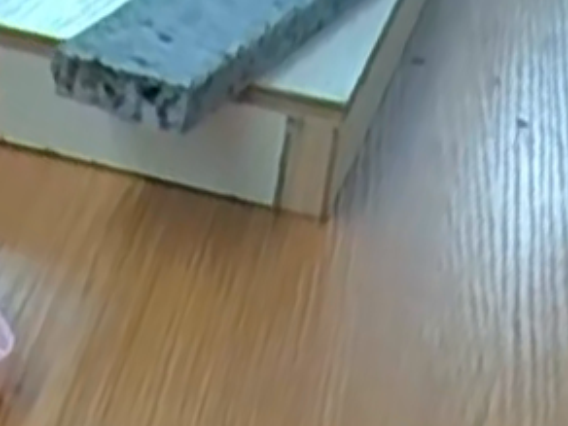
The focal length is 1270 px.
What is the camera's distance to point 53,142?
16.34 inches

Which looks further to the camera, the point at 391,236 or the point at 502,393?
the point at 391,236

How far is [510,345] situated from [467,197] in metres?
0.071

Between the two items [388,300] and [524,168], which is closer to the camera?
[388,300]

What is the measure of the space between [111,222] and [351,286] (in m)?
0.082

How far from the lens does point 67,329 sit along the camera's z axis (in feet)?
1.139

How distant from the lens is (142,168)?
1.352 ft

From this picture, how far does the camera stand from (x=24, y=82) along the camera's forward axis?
15.99 inches

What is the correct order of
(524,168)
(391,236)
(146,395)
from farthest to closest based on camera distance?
(524,168), (391,236), (146,395)

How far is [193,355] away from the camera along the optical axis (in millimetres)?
350

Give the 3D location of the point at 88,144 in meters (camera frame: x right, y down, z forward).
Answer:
(-0.064, -0.022, 0.411)

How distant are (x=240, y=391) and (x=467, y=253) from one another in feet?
0.313

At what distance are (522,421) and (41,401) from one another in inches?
4.91

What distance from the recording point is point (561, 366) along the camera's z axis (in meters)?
0.353

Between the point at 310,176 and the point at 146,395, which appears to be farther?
the point at 310,176

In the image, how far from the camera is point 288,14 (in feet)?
1.301

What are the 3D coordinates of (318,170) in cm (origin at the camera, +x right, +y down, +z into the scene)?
(1.0, -1.3, 39.3)

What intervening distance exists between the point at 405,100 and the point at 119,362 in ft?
0.622

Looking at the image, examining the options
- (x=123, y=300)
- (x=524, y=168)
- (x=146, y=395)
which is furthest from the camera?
(x=524, y=168)

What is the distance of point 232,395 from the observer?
337 mm

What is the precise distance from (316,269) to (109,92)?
0.276 ft

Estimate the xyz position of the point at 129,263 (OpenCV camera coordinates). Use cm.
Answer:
(-4.7, 1.5, 38.2)

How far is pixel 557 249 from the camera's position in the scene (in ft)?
1.319
